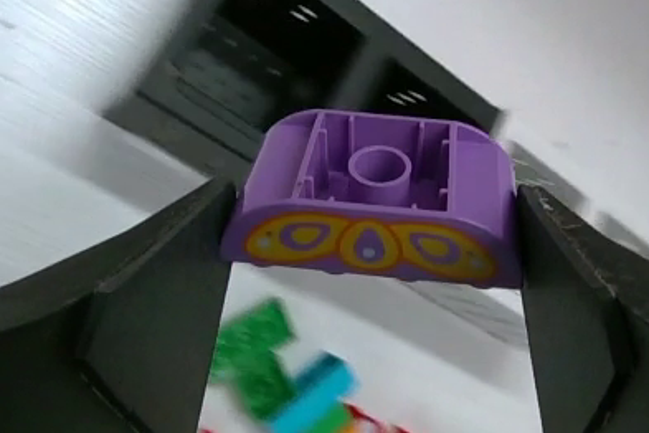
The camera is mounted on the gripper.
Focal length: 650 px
Question: Estimate the physical length of the purple lego from the picture. [cm] Roughly is fine. Tell me briefly.
Answer: 6 cm or so.

Question: What's the minimum gripper opening that fits around the purple lego? [cm] Roughly is fine. Tell me briefly.
Answer: About 4 cm across.

